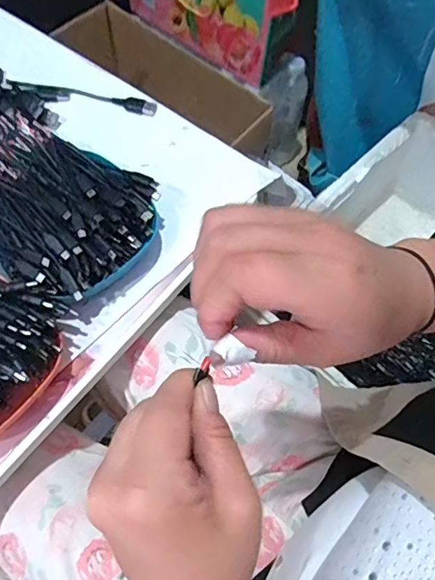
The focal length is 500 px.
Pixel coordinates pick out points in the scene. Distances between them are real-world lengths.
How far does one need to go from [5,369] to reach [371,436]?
0.888 feet

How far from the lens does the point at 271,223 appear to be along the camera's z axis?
23.2 centimetres

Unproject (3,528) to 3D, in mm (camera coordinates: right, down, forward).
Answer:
(-184, 204, 384)

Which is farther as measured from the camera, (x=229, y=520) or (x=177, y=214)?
(x=177, y=214)

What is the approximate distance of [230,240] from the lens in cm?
22.3

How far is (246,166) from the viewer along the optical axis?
532 millimetres

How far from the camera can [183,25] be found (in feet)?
3.369

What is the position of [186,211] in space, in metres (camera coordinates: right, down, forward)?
(-0.031, -0.068, 0.492)

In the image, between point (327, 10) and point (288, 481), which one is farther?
point (327, 10)

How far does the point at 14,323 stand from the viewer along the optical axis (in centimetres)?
35.6

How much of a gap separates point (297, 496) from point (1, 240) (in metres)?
0.321

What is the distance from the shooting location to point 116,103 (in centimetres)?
56.2

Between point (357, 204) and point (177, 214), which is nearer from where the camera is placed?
point (177, 214)

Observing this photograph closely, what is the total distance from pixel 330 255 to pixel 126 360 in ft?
0.932

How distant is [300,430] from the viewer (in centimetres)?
44.7

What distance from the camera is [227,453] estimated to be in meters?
0.212

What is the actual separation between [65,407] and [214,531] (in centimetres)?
24.1

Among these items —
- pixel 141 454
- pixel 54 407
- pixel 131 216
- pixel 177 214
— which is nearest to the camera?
pixel 141 454

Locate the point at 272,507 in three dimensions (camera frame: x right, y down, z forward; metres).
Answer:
(0.045, 0.177, 0.375)

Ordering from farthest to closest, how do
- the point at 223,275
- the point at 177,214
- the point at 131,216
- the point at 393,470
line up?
1. the point at 177,214
2. the point at 131,216
3. the point at 393,470
4. the point at 223,275

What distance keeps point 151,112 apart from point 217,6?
1.597 feet

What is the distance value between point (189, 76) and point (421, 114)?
36.1 cm

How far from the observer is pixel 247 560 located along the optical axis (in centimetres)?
19.7
